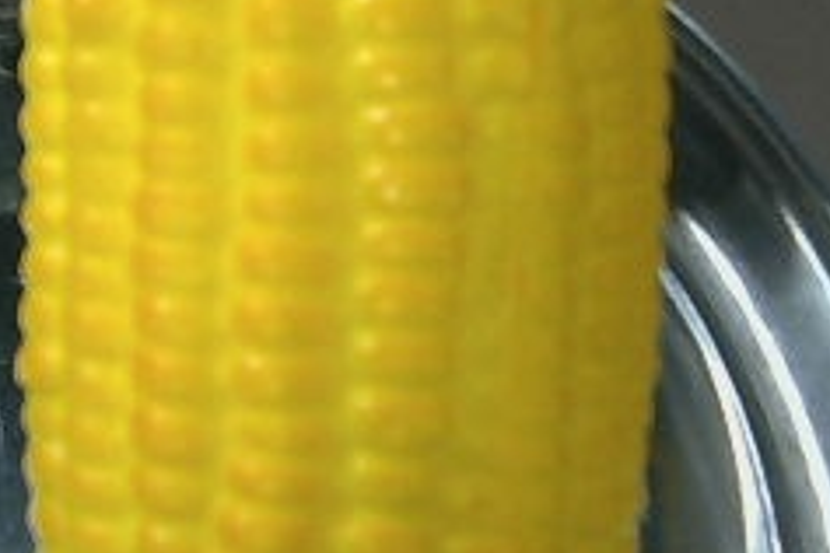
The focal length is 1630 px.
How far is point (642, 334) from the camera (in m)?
0.124
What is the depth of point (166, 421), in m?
0.117
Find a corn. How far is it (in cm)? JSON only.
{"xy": [344, 12], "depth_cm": 11.2}
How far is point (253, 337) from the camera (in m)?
0.114
